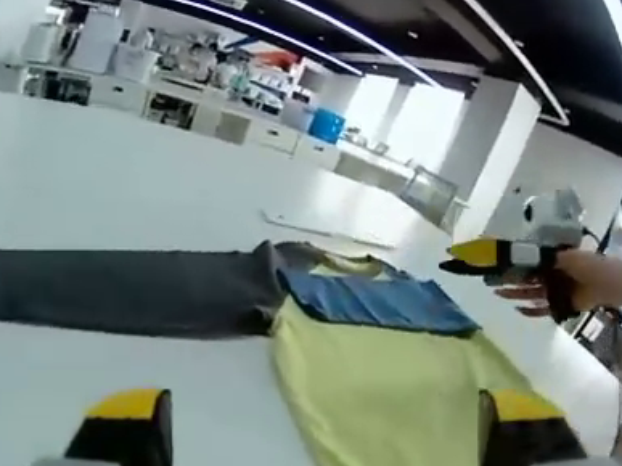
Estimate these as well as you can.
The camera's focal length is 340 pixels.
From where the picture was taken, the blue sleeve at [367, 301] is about forty-three centimetres away.
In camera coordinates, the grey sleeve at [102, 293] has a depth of twenty-six centimetres.
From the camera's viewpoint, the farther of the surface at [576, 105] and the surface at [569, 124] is the surface at [569, 124].
